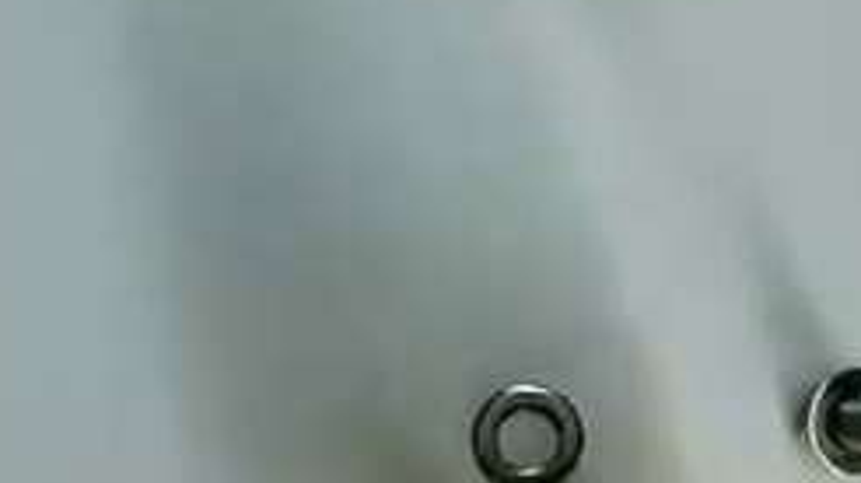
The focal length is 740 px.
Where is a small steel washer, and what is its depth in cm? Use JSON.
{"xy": [512, 404], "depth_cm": 13.1}
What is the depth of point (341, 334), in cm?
13.5
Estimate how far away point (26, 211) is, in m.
0.14
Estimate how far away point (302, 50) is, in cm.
14.7
